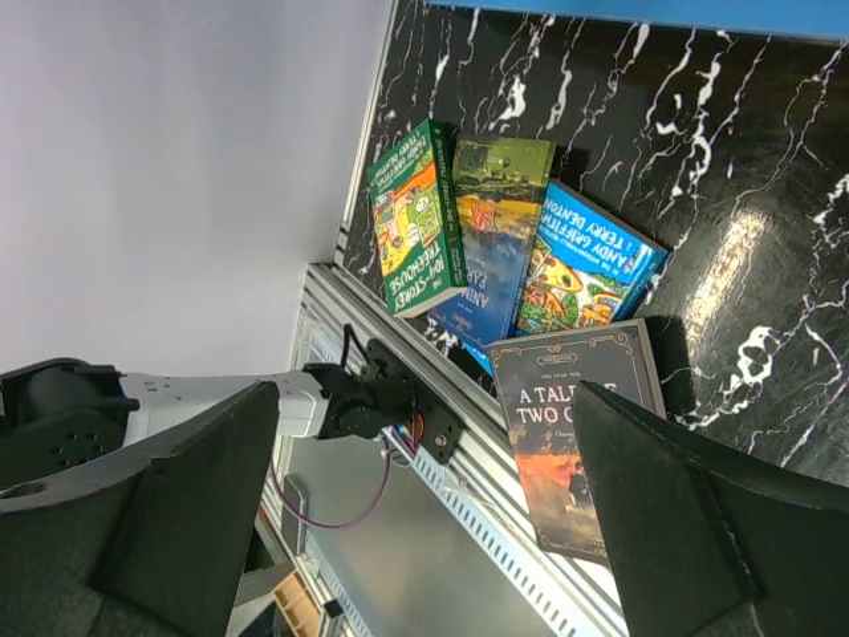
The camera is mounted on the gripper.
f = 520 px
How far away does the blue book at (590, 271) sit from the point where this was shot? Use inches. Reply in plain English.
That's 17.2 inches.
How far away does the green book at (411, 186) sit from the point where this was shot? Use inches. Reply in plain English.
That's 23.6 inches.
How far away does the dark book at (540, 370) sit from the point where this was shot? Use inches. Reply in plain English.
That's 18.1 inches.
How big is the green book at (411, 186) along its longest side? Use inches. Reply in plain English.
Around 8.0 inches, longest side.
